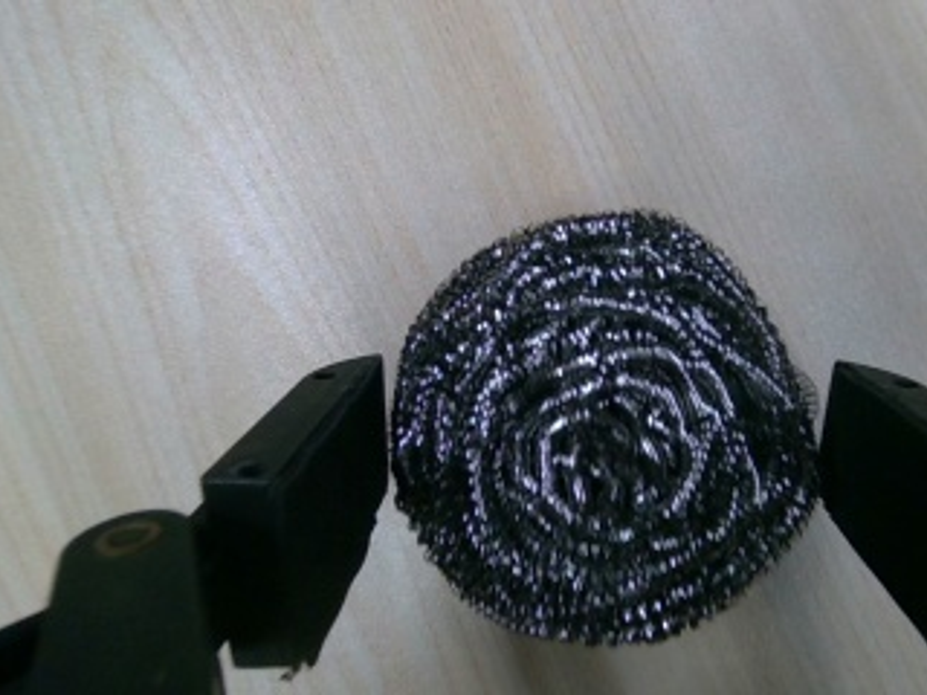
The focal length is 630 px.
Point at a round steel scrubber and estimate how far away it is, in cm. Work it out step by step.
Location: (603, 427)
Edge pixels: (486, 249), (706, 616)
Apparent span = sqrt((706 - 486)^2 + (616 - 249)^2) = 428 px
Real span: about 5.6 cm
Depth = focal length * real span / apparent span = 630 * 5.6 / 428 = 8.2 cm
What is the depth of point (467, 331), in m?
0.081
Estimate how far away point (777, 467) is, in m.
0.079
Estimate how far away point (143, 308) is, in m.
0.119
